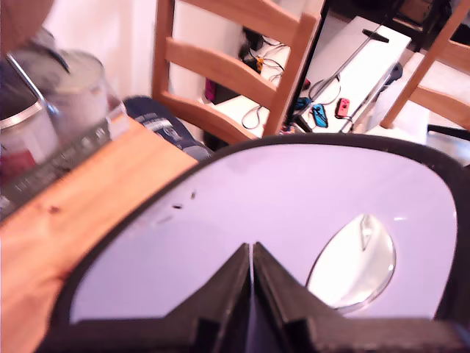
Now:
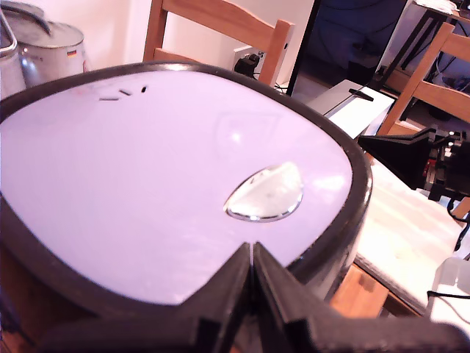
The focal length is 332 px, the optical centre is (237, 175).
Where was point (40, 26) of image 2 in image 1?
[56, 61]
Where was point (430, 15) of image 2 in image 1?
out of view
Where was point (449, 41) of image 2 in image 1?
out of view
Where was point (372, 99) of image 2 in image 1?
[388, 40]
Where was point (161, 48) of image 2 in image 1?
[171, 38]
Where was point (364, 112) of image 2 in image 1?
[381, 58]
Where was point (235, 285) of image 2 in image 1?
on the gripper
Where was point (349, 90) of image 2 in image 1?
[364, 32]
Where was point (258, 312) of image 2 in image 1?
on the gripper
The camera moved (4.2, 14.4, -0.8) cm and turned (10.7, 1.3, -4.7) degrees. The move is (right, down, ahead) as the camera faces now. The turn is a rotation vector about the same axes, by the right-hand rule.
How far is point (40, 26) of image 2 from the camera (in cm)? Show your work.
Same point in image 1: (56, 61)
Lens distortion: small
Corrected for the turn = (56, 61) rotated by (-10.7, -1.3, 4.7) degrees = (62, 112)
Parallax in y = 112 − 26 = 86 px
Pixels from centre = 112 − 175 = -63 px
Depth = (focal length × move down − pixels from centre × move ahead) ÷ parallax = (332 × 14.4 − (-63) × (-0.8)) ÷ 86 = (4780.8 − 50.4) ÷ 86 = 4730.4 ÷ 86 = 55.0 cm
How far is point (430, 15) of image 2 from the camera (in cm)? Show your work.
Same point in image 1: out of view, so can't triangulate
Estimated depth ≈ 298.1 cm
